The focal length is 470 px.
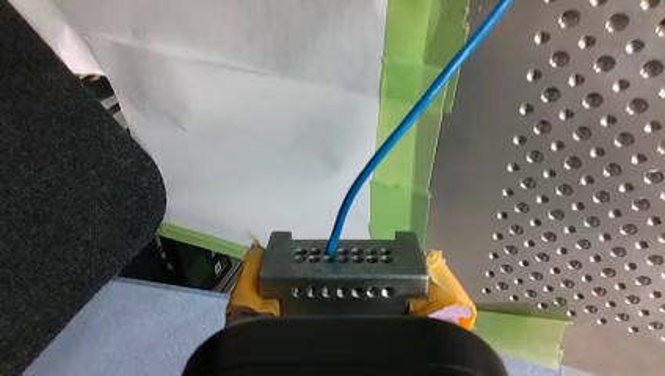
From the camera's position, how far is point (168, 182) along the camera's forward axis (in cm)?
45.3

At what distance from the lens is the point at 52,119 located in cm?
40.6

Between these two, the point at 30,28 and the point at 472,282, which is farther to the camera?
the point at 30,28

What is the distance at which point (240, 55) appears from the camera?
0.320 m

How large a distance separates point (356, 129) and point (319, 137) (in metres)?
0.031

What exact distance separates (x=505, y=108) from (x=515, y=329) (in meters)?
0.198

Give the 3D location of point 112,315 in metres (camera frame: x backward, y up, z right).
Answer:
(-0.487, -0.118, -0.228)

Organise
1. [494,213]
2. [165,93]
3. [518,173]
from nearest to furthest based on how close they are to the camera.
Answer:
[518,173]
[494,213]
[165,93]

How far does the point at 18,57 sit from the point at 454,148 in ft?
1.167

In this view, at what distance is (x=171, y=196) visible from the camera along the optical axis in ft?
1.507

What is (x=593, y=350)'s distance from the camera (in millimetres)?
361

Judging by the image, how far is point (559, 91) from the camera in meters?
0.247

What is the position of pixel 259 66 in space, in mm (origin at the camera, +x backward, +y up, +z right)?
(-317, 90, -50)

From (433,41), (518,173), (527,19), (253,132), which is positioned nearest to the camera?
(527,19)

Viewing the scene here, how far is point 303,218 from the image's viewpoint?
39.6cm

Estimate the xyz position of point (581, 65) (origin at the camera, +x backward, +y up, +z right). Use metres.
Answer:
(-0.232, 0.067, 0.120)

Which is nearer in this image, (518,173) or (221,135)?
(518,173)

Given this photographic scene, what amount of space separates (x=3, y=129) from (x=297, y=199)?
24.1 centimetres

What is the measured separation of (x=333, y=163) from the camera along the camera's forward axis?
0.343 m

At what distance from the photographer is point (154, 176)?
1.479ft

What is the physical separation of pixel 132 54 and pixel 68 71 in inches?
3.08

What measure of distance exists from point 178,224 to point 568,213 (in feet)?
1.170

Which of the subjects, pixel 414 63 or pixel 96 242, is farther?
pixel 96 242
